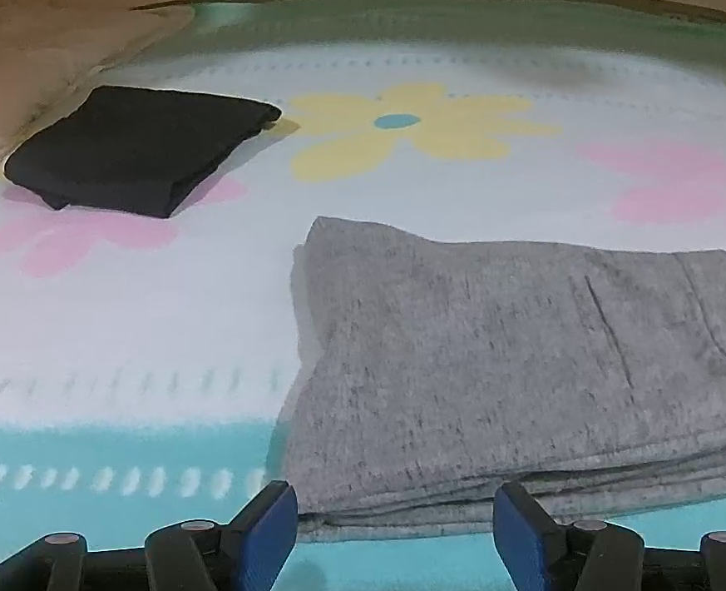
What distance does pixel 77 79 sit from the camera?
2.866 ft

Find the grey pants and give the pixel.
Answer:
(530,374)

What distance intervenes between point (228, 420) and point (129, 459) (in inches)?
2.30

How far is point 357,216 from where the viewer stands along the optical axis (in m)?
0.497

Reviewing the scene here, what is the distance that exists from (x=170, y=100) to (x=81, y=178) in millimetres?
170

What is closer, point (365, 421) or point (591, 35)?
point (365, 421)

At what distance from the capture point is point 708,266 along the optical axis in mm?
348

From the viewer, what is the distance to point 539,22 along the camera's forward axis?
977 mm

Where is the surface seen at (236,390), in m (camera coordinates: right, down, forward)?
(-0.072, 0.053, 0.344)

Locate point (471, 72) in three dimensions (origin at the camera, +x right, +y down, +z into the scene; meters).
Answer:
(0.140, -0.301, 0.783)

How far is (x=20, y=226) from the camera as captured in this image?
53.6 cm

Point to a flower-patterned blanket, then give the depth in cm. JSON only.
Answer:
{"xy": [89, 383], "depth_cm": 35.5}

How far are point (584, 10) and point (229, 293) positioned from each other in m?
0.961

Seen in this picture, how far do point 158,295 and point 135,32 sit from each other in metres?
0.824

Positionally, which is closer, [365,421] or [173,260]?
[365,421]

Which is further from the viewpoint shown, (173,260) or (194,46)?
(194,46)

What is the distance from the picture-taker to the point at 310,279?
393 millimetres

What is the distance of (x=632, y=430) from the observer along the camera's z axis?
10.14 inches

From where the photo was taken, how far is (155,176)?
528 mm

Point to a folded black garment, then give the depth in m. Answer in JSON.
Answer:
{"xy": [139, 150], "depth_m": 0.571}
